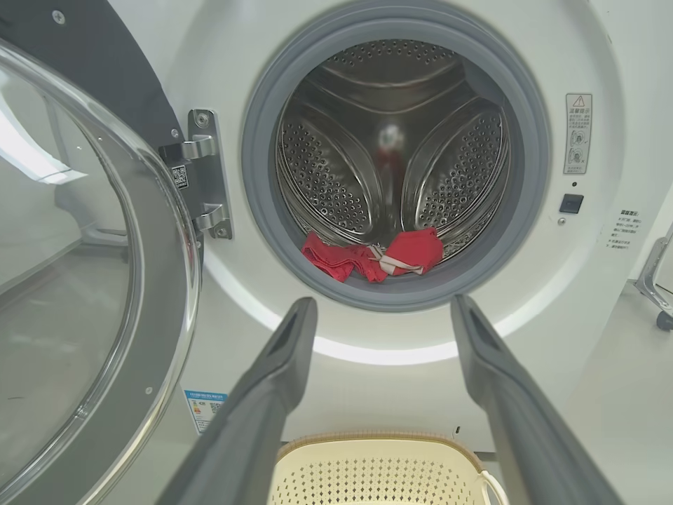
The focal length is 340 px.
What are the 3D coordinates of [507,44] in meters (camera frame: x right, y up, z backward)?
(0.147, 0.181, -0.283)

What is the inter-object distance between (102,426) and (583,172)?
0.470 meters

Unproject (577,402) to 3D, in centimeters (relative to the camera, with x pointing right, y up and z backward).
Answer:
(49.0, -30.6, -62.4)

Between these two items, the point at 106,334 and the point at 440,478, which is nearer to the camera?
the point at 106,334

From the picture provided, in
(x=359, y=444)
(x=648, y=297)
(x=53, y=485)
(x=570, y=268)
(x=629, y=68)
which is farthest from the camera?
(x=648, y=297)

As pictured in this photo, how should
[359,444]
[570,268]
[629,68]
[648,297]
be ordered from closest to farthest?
[629,68], [570,268], [359,444], [648,297]

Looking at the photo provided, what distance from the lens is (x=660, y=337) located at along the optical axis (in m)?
0.807

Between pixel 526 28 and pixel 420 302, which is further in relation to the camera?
pixel 420 302

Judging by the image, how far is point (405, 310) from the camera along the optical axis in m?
0.415

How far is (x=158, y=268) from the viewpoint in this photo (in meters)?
0.275

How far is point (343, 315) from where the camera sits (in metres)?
0.431

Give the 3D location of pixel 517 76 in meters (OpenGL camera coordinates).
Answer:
(0.161, 0.157, -0.291)

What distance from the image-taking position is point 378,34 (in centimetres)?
30.4

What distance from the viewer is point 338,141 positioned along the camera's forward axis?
0.625 metres

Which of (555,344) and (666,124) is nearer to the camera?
(666,124)

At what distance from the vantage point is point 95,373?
0.255m

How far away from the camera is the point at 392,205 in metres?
0.676

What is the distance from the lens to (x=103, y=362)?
0.855 feet

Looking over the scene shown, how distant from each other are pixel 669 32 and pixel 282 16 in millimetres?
329

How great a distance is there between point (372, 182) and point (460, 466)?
486 mm

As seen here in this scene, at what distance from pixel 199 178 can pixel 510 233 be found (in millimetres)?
330

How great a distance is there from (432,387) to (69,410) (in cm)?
38.1

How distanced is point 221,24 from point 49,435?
0.336m
